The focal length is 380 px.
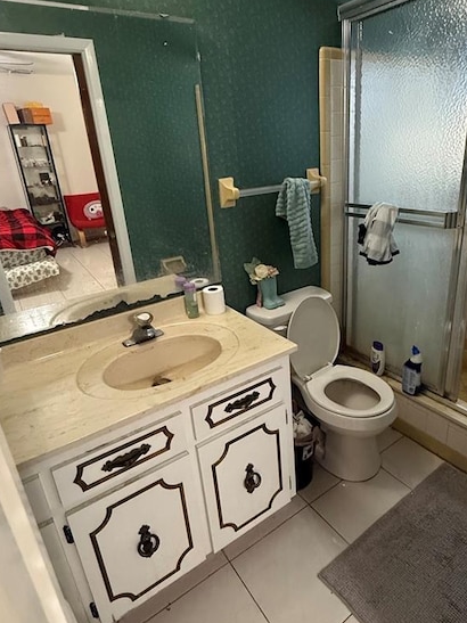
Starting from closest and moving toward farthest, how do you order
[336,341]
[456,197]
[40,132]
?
[40,132] → [456,197] → [336,341]

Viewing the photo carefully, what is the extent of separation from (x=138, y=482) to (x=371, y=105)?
1.82 metres

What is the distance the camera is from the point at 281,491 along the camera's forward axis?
1454 mm

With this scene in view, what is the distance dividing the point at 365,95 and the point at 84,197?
136cm

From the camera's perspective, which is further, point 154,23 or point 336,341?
point 336,341

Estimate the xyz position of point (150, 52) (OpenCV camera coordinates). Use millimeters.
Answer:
(-273, -877, 1284)

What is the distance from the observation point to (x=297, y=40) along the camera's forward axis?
5.07 ft

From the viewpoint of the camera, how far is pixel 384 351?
203 cm

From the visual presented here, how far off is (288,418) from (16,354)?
917 millimetres

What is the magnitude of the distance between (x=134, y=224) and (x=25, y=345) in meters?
0.53

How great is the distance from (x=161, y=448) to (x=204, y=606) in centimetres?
67

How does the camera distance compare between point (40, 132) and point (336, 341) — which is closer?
point (40, 132)

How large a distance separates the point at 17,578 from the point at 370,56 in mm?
2084

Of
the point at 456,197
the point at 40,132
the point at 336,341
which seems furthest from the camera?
the point at 336,341

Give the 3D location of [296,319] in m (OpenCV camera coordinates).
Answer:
(0.30, 0.03, 1.74)

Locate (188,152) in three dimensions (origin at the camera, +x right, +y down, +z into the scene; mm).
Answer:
(-162, -604, 1435)

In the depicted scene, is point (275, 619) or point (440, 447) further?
point (440, 447)

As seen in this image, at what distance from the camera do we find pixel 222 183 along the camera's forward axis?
1530 mm

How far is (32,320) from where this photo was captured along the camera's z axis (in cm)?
130

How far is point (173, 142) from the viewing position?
4.59ft

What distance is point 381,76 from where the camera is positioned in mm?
1657

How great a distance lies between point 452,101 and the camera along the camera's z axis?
144 cm

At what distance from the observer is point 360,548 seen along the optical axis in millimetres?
1447
